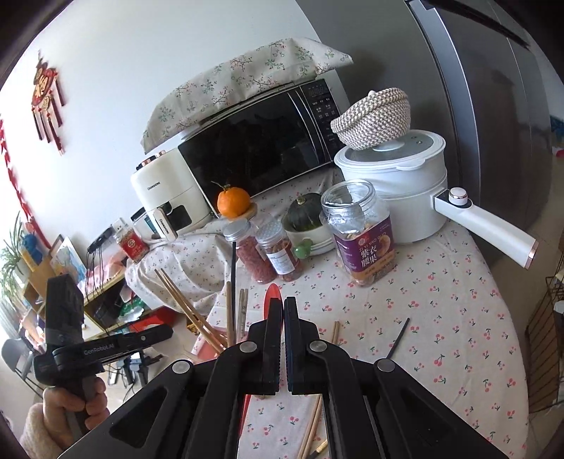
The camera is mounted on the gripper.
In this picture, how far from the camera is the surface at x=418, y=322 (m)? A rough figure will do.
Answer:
Close to 0.27 metres.
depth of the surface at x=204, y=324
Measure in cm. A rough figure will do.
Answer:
I'd estimate 29 centimetres.
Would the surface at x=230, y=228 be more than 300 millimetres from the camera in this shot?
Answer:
yes
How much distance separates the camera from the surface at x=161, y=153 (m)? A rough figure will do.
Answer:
Its depth is about 0.60 metres.
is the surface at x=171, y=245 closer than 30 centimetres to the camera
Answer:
no
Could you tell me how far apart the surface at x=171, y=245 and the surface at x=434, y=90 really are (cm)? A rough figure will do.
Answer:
Approximately 90 centimetres.
